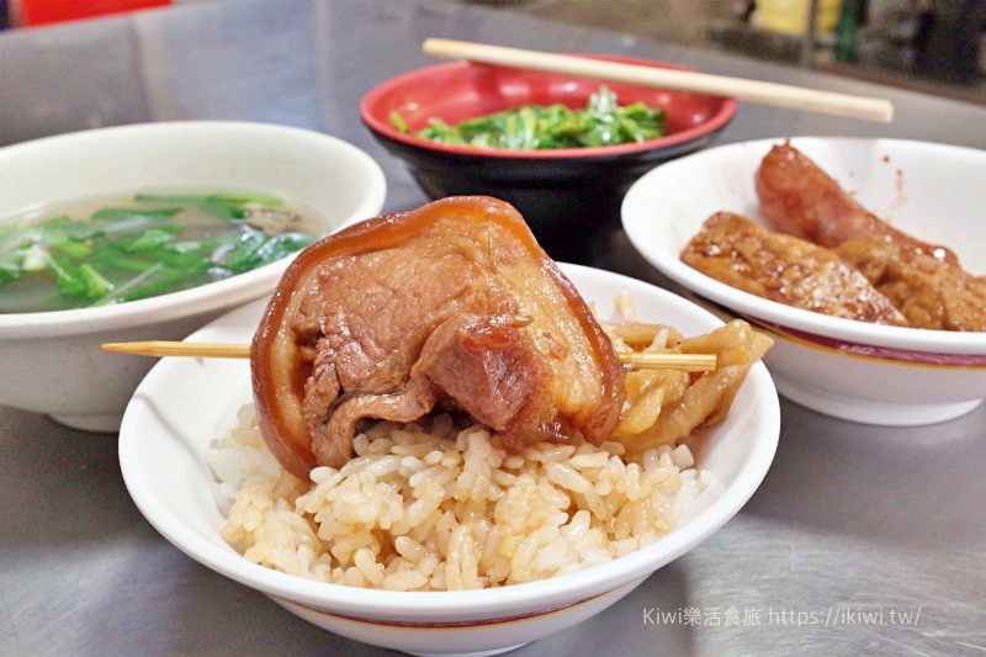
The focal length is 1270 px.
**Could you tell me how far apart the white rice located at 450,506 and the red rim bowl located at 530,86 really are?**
23.2cm

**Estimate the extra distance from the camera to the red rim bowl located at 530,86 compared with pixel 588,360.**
19.7cm

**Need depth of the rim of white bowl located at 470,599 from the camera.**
21.1cm

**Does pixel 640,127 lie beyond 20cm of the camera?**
yes

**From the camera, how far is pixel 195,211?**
35.9cm

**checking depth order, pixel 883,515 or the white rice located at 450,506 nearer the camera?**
the white rice located at 450,506

